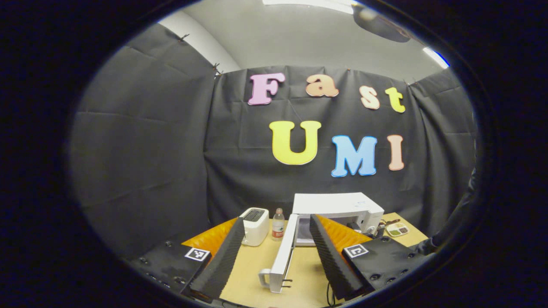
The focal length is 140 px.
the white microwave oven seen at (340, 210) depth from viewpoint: 0.51m
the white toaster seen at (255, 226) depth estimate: 0.55m
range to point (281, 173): 0.90m
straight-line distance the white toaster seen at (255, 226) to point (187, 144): 0.68m
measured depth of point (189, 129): 0.77m
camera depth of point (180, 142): 0.70m
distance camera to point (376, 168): 0.81m
